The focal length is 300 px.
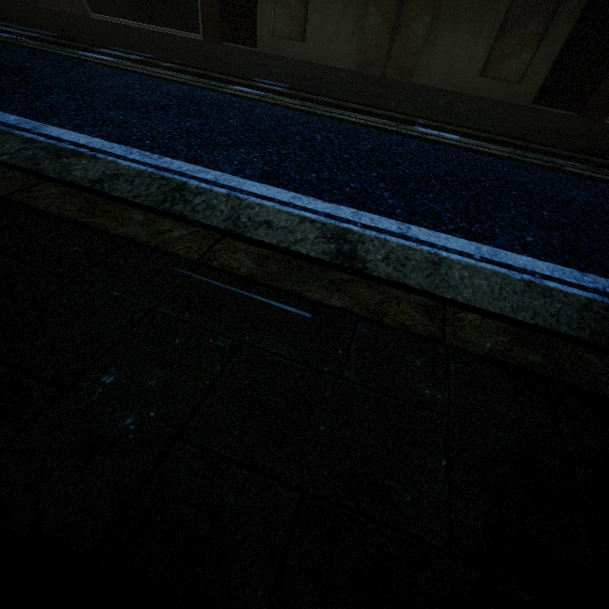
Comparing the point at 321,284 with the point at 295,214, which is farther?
the point at 295,214

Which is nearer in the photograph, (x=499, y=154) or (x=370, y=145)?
(x=370, y=145)

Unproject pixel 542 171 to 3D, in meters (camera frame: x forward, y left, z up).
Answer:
(3.70, -2.90, 1.61)

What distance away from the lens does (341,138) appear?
11.8 ft

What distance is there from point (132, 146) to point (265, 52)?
29.1 feet

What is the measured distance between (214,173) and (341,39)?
876 cm

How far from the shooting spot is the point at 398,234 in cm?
207

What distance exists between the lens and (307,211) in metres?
2.14

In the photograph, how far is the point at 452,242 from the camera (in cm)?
209

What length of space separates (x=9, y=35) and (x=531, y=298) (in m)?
9.68

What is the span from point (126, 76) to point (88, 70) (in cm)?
53

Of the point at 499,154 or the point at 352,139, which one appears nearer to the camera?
the point at 352,139

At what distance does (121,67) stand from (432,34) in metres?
7.41

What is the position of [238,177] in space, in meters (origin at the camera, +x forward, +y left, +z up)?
(2.41, 0.52, 1.00)

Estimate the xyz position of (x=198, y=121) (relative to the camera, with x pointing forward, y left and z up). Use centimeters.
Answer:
(336, 117, 202)

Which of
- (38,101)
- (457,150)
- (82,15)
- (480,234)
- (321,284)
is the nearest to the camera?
(321,284)

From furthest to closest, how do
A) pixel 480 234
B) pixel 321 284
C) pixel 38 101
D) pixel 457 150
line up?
pixel 457 150, pixel 38 101, pixel 480 234, pixel 321 284

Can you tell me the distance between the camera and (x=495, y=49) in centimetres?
747

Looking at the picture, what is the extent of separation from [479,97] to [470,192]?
24.0 feet

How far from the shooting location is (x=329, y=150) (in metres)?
3.21

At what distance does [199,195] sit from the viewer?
6.90 ft

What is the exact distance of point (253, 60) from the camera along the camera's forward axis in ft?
24.3

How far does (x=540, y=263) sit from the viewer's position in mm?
2041
